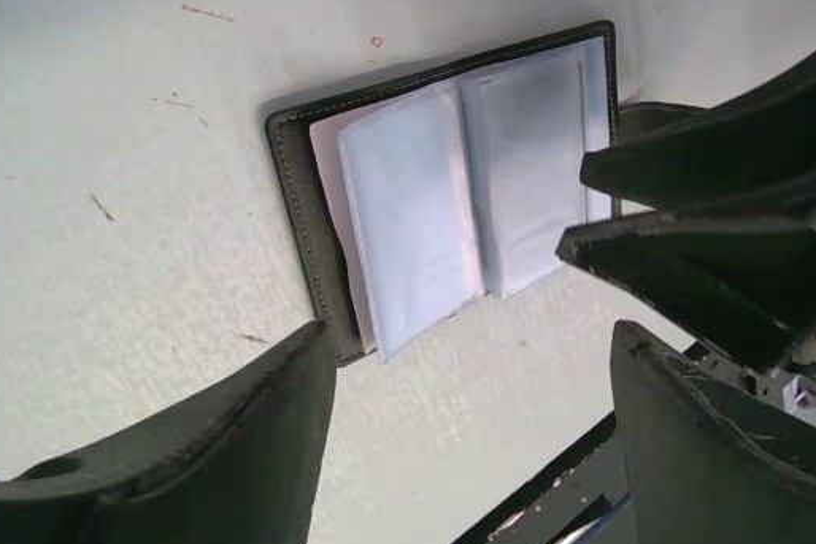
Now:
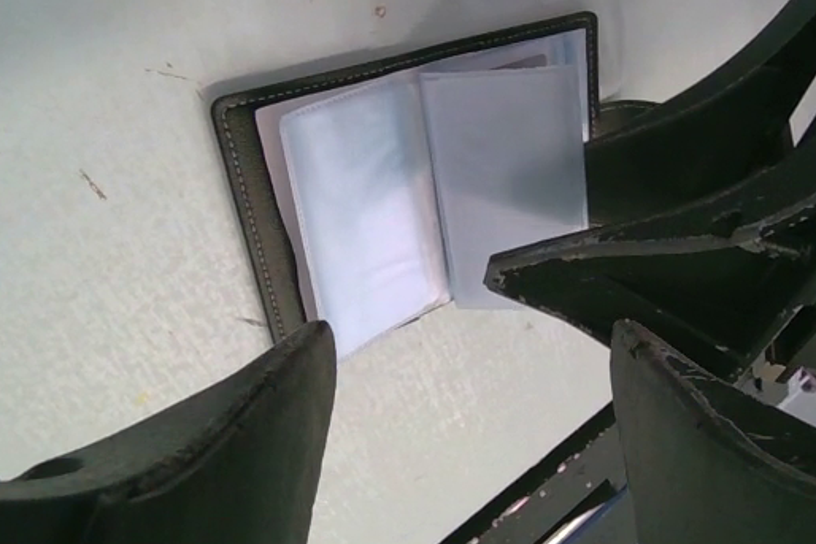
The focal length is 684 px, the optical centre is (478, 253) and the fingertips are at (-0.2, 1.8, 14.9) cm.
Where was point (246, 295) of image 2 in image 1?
[247, 313]
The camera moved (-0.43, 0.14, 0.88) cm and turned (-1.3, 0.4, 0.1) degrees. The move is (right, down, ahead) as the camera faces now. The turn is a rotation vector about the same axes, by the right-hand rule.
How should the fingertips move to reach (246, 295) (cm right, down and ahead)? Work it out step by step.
Same point in image 1: (247, 313)
Lens distortion: small
With the camera's turn undone = (247, 313) rotated by (1.3, -0.4, -0.1) degrees = (242, 298)
Disparity in x = 242 - 246 = -4 px, too small to triangulate
Depth ~ 23.6 cm
Right of the camera = (x - centre x) * depth / focal length = (246 - 478) * 23.6 / 684 = -8.0 cm
Down from the camera = (y - centre y) * depth / focal length = (295 - 253) * 23.6 / 684 = 1.4 cm
From the fingertips = (right, down, depth) - fingertips = (-8.0, 1.4, 23.6) - (-0.2, 1.8, 14.9) = (-7.8, -0.4, 8.7) cm
Between the fingers? no
